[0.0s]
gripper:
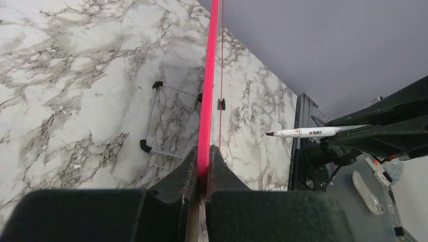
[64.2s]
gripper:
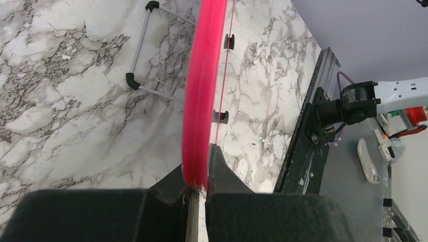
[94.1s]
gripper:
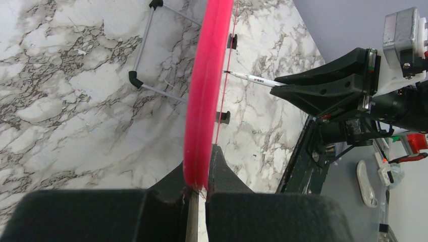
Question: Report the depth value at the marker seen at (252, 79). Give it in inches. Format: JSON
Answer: {"result_in": 13.3}

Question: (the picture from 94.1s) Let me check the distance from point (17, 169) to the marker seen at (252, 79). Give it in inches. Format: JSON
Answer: {"result_in": 11.9}

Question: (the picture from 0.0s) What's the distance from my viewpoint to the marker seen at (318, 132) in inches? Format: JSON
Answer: {"result_in": 8.6}

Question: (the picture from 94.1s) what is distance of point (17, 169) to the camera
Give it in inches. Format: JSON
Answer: {"result_in": 8.2}

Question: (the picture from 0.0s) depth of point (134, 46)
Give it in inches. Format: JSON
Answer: {"result_in": 18.3}

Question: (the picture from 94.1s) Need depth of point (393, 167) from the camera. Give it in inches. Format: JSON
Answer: {"result_in": 38.7}

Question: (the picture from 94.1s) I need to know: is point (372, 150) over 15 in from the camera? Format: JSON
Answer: {"result": true}

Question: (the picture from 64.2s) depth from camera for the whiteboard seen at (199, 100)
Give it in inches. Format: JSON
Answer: {"result_in": 2.4}

